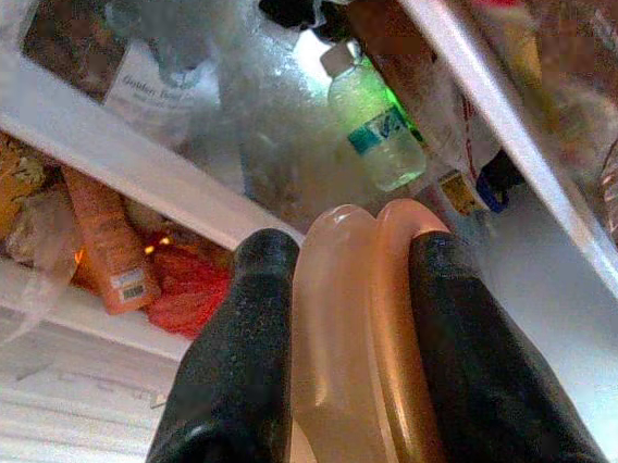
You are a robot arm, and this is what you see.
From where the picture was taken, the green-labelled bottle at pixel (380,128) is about 42 cm away.
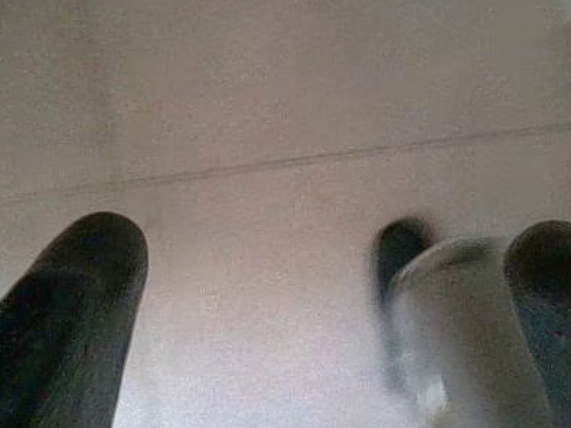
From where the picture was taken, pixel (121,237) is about 10 cm away.
